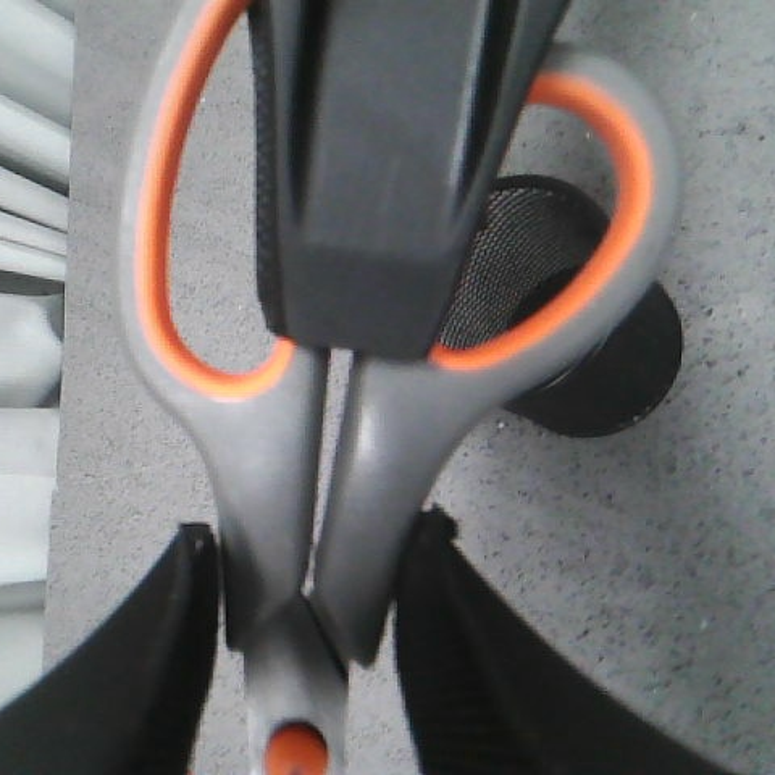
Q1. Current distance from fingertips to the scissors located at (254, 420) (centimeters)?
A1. 2.6 cm

